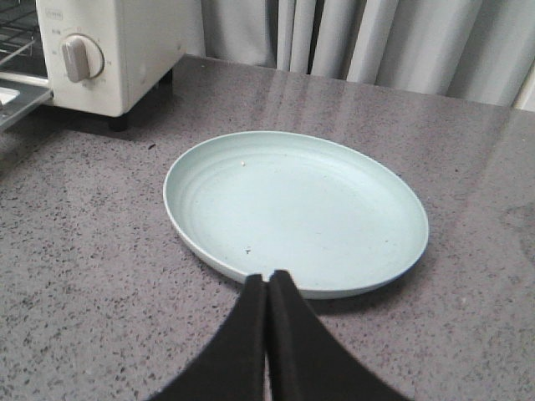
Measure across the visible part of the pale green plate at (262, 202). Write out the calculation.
Real span: about 19.3 cm
Opposite edges: (165, 183), (425, 244)
Span in pixels = sqrt((425 - 165)^2 + (244 - 183)^2) = 267 px
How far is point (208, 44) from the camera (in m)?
0.686
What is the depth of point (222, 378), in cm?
6.6
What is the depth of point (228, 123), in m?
0.464
